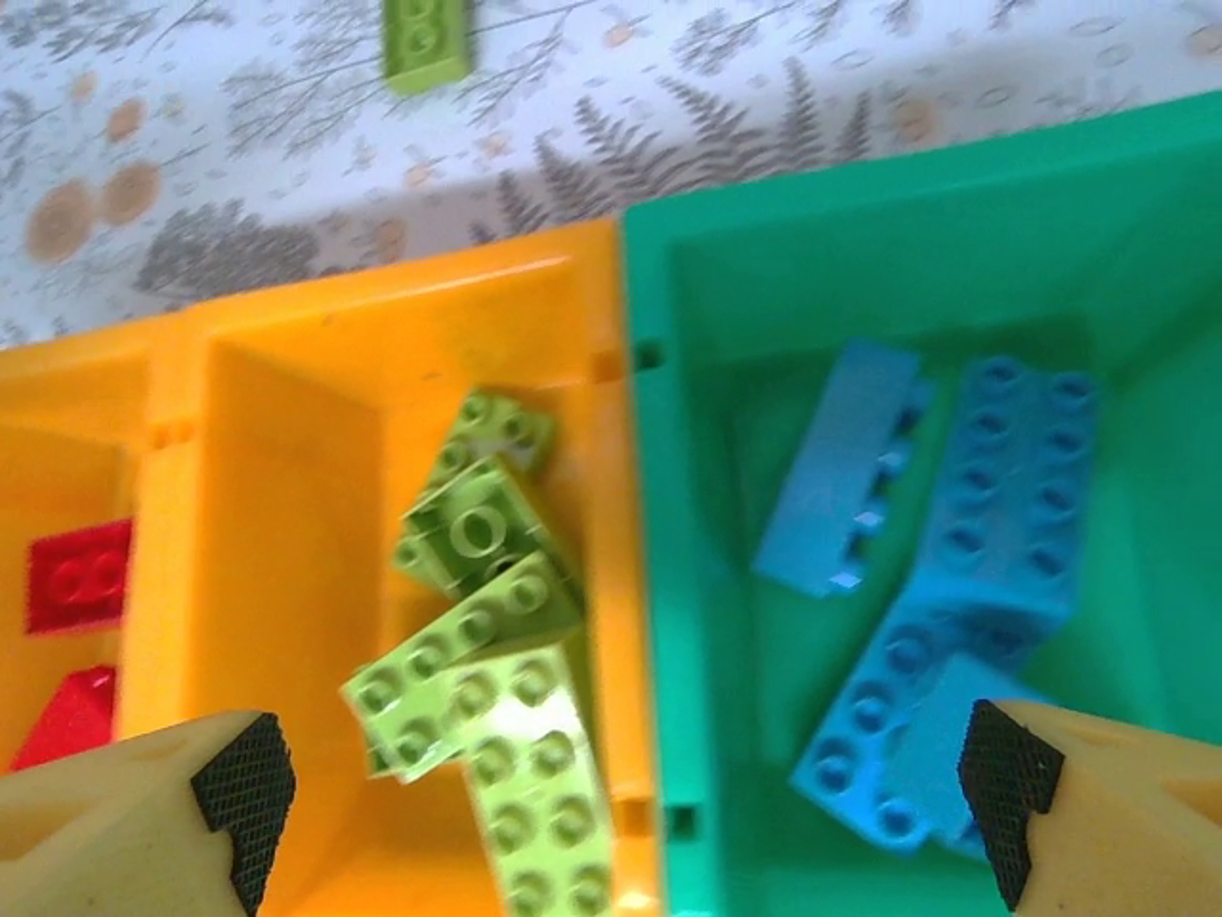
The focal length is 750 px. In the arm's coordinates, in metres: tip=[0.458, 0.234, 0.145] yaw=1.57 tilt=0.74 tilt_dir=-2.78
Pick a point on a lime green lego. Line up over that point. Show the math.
Lime green lego: at (426, 56)
Spot straight below the gripper: (701, 709)
Gap right in the picture ≈ -0.104 m
Gap up in the picture ≈ 0.222 m
Picture right, in the arm's axes = (cos(yaw), sin(yaw)) = (cos(1.57), sin(1.57)) = (0.001, 1.000)
Picture up, in the arm's axes = (-sin(yaw), cos(yaw)) = (-1.000, 0.001)
Move = gap right × picture right + gap up × picture up = -0.104 × (0.001, 1.000) + 0.222 × (-1.000, 0.001) = (-0.222, -0.104) m
Target = tip + move = (0.458, 0.234) + (-0.222, -0.104) = (0.236, 0.130) m
Distance to move = √((-0.222)² + (-0.104)²) = 0.245 m
Already lined up (within 0.02 m)? 0.245 ≥ 0.02, so no
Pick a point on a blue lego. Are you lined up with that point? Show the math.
Blue lego: at (854, 444)
Spot straight below the gripper: (701, 709)
Gap right in the picture ≈ 0.031 m
Gap up in the picture ≈ 0.058 m
Picture right, in the arm's axes = (cos(yaw), sin(yaw)) = (cos(1.57), sin(1.57)) = (0.001, 1.000)
Picture up, in the arm's axes = (-sin(yaw), cos(yaw)) = (-1.000, 0.001)
Move = gap right × picture right + gap up × picture up = 0.031 × (0.001, 1.000) + 0.058 × (-1.000, 0.001) = (-0.058, 0.031) m
Target = tip + move = (0.458, 0.234) + (-0.058, 0.031) = (0.400, 0.265) m
Distance to move = √((-0.058)² + 0.031²) = 0.066 m
Lined up (within 0.02 m)? 0.066 ≥ 0.02, so no
